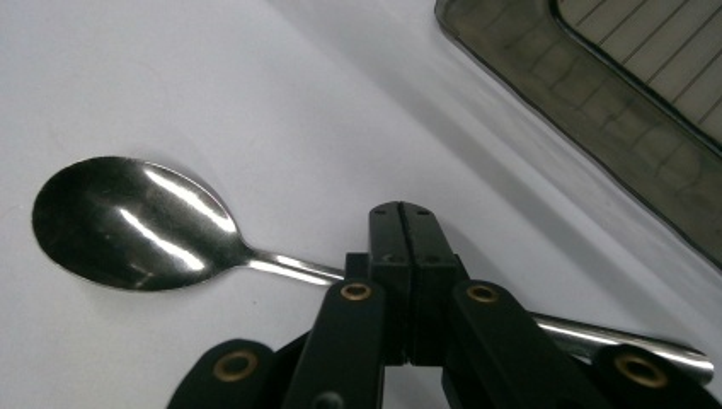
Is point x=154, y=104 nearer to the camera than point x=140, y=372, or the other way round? When point x=140, y=372 and point x=154, y=104 are compared by distance to the camera, the closer is point x=140, y=372.
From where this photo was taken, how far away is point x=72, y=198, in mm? Point x=72, y=198 has a depth from the camera of 102 millimeters.
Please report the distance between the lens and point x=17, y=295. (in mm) From the look of it, point x=17, y=295 is 106 millimeters from the camera.
